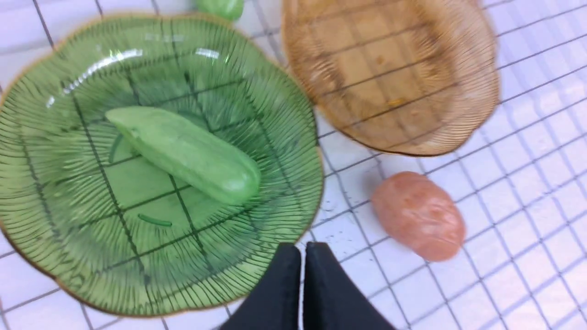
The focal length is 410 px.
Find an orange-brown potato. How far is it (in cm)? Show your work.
Pixel: (419, 216)
Endpoints: (379, 184), (461, 246)
Size in the image = √((461 − 379)² + (246 − 184)²) = 103 px
Actual size ≈ 9.0 cm
Distance = focal length × actual size / size in the image = 410 × 9.0 / 103 = 35.8 cm
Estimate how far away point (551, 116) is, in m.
0.513
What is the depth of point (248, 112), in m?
0.391
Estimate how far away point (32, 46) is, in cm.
35.2
